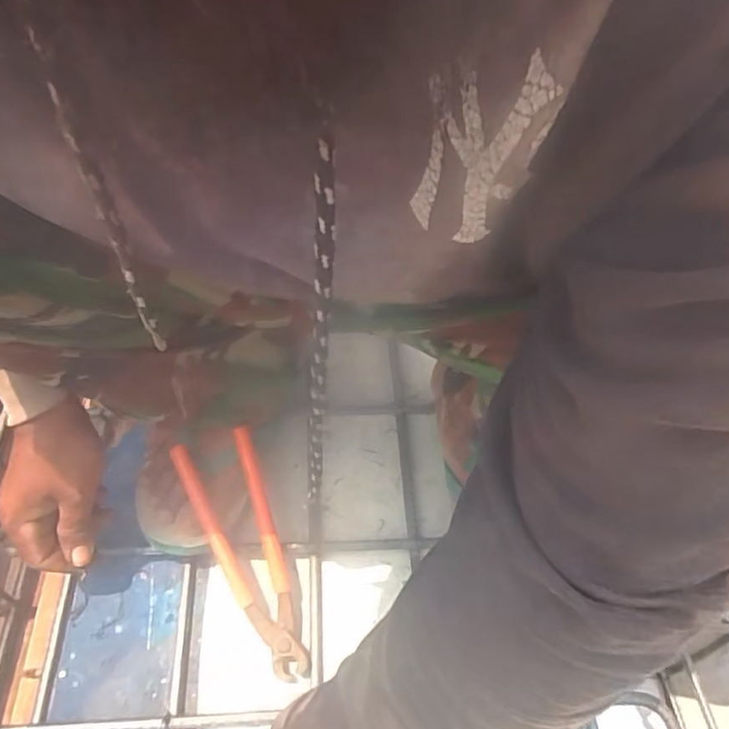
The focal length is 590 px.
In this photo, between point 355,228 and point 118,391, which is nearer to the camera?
point 355,228

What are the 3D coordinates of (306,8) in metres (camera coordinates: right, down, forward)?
(-0.017, -0.106, 0.174)

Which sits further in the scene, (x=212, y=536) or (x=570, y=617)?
(x=212, y=536)

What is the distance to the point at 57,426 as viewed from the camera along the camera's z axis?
46.8 centimetres

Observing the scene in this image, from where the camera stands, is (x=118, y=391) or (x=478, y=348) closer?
(x=478, y=348)

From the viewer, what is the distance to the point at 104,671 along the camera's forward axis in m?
0.50

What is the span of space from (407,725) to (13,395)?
1.216ft

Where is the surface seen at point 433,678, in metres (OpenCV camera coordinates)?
(0.031, 0.140, 0.265)

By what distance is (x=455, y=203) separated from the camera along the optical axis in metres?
0.19

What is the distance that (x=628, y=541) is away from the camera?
20.5cm

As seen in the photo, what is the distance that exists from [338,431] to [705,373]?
1.700 ft

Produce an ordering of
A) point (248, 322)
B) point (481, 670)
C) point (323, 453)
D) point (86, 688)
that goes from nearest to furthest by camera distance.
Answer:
1. point (481, 670)
2. point (248, 322)
3. point (86, 688)
4. point (323, 453)

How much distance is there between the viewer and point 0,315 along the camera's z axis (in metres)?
0.31

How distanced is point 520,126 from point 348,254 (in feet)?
0.33

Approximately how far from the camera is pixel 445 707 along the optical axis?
0.846ft

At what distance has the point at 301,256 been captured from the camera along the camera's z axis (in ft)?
0.83

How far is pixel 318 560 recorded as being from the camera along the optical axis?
568mm

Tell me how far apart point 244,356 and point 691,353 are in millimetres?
448

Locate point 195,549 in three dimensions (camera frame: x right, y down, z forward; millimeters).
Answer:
(-157, 170, 539)

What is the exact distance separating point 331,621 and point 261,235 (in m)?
0.41

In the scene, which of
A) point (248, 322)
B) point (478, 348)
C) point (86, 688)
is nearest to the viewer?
point (478, 348)

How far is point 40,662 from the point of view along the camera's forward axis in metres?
0.51

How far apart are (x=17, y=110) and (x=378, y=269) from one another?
0.489 feet
